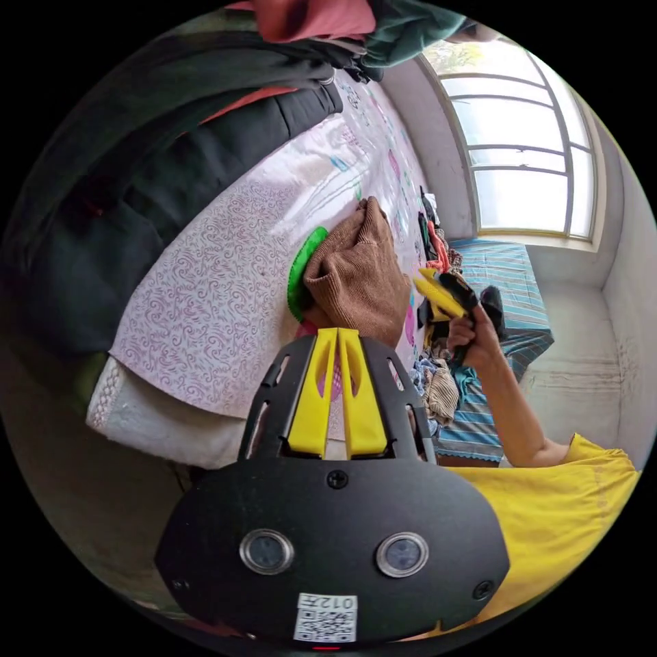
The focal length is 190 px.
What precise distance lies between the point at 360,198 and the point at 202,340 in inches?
13.65

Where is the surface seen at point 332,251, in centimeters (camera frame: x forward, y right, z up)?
(22.0, 0.2, 9.9)

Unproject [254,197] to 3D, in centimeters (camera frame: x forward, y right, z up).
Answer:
(14.5, -7.0, 12.6)

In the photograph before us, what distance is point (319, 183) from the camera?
213 mm

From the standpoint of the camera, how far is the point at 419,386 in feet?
2.273

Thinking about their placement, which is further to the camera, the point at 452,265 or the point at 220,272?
the point at 452,265

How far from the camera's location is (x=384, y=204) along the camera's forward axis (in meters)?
0.433

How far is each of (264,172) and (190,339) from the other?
0.176m

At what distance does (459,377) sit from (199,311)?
4.540 ft

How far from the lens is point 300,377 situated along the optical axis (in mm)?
87

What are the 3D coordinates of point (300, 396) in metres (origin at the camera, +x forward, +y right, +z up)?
(0.080, -0.013, -0.027)

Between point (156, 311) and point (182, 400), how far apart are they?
63mm

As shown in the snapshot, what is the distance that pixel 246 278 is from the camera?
146mm

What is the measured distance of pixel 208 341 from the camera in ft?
0.408

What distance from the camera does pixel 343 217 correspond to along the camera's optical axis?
261 millimetres

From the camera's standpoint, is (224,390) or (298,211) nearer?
(224,390)

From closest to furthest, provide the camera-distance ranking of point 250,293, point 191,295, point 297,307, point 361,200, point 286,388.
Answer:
point 286,388
point 191,295
point 250,293
point 297,307
point 361,200

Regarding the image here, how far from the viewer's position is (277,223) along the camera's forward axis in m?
0.167

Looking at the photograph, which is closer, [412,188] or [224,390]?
[224,390]

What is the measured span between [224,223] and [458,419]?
1.438 metres

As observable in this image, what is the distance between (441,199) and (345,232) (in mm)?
1932

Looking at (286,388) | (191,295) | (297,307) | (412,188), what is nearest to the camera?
(286,388)

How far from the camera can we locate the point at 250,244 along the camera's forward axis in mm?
146
